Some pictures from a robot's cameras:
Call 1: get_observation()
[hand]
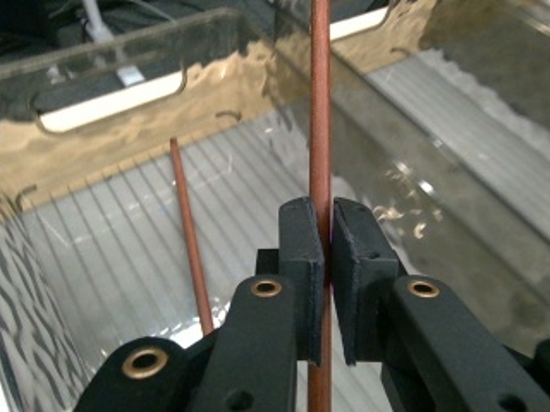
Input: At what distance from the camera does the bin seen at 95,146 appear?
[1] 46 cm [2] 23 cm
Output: 2
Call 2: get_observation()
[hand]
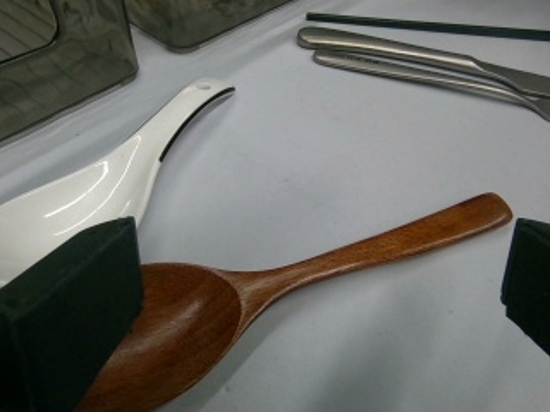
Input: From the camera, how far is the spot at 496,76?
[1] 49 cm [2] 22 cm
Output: 2
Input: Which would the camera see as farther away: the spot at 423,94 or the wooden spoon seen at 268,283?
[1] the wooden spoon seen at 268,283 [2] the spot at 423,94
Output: 2
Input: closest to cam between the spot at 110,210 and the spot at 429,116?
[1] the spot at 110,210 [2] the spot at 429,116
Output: 1
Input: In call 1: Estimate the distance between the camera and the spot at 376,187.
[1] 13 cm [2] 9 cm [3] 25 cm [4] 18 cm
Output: 4
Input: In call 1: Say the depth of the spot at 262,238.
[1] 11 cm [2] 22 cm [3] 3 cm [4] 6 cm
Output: 2
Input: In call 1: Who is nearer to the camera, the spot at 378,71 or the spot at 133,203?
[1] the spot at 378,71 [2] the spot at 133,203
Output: 2
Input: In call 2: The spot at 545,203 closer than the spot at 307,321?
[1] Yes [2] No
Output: 2
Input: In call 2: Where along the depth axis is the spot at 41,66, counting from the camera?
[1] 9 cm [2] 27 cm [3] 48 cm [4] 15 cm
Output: 4
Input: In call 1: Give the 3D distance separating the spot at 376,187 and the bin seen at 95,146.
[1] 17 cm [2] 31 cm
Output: 1
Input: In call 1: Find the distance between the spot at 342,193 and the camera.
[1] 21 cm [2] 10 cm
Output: 1
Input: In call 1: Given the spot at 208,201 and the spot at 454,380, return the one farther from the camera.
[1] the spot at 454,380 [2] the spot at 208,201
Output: 2
